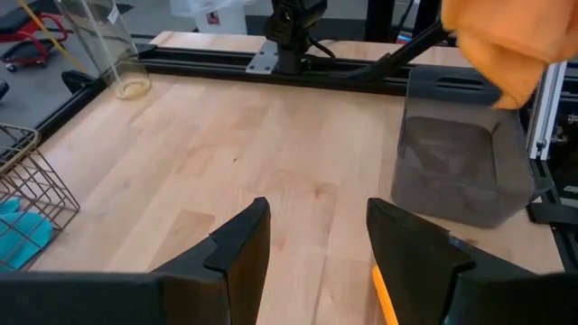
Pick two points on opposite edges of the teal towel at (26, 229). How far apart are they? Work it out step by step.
True size ≈ 5.9 cm
Endpoints: (26, 212), (26, 262)
Size in the image = 262 - 212 = 50 px
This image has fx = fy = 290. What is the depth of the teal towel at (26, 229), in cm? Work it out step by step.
Distance from the camera = focal length * true size / size in the image = 290 * 5.9 / 50 = 34.2 cm
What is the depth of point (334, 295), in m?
0.286
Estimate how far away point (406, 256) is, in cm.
7.8
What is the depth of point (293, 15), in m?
0.435
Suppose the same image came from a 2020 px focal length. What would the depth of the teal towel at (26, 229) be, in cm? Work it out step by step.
Distance from the camera = focal length * true size / size in the image = 2020 * 5.9 / 50 = 238.4 cm
